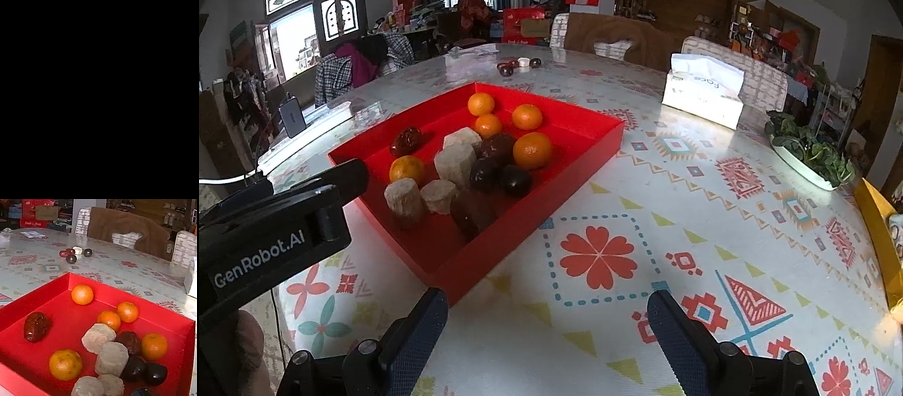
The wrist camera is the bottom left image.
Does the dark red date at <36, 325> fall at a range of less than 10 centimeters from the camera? no
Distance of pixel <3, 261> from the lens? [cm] 48.7 centimeters
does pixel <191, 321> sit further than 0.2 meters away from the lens yes
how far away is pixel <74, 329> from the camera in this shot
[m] 0.283 meters
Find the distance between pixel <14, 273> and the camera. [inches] 16.9 inches
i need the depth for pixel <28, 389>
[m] 0.154 meters
